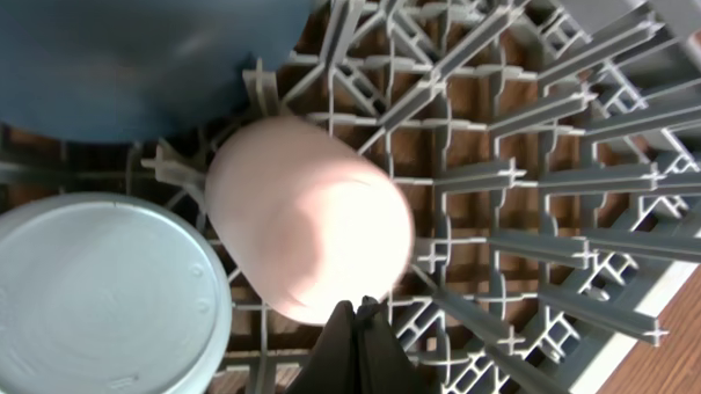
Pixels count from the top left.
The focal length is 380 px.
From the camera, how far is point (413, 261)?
0.172 metres

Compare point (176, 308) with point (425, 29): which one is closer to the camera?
point (176, 308)

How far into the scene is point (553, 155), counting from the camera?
0.270 metres

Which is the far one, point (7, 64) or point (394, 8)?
point (394, 8)

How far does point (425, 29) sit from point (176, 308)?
0.221 metres

